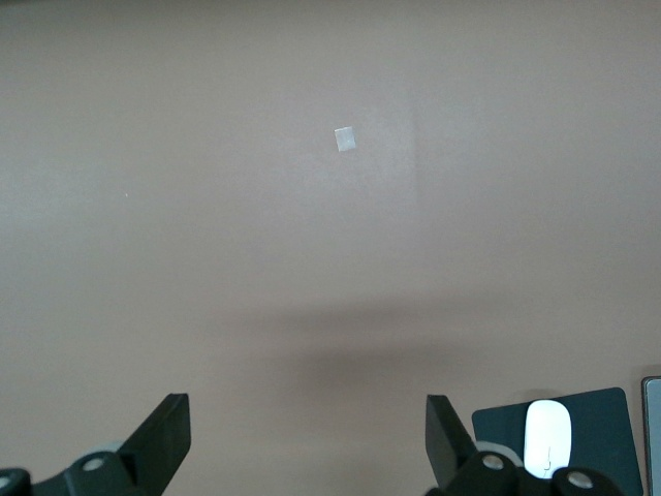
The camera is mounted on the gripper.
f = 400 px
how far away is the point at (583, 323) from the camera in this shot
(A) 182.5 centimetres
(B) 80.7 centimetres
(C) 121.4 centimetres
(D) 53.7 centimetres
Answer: D
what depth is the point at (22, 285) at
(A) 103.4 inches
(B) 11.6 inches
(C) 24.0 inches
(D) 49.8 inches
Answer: C
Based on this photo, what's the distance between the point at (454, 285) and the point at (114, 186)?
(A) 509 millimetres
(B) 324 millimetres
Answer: A
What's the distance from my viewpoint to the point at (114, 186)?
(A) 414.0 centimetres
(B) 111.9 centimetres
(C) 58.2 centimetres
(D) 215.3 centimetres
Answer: C
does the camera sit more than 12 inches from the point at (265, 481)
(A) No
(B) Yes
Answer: B
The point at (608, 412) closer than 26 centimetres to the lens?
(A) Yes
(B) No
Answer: B
